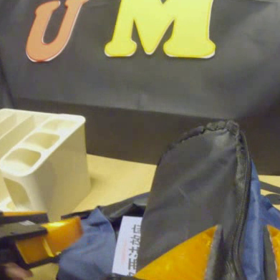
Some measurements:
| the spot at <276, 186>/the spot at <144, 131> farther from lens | spot at <144, 131> |
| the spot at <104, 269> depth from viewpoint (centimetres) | 29.2 |
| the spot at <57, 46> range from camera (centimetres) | 81.2 |
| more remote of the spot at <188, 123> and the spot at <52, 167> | spot at <188, 123> |
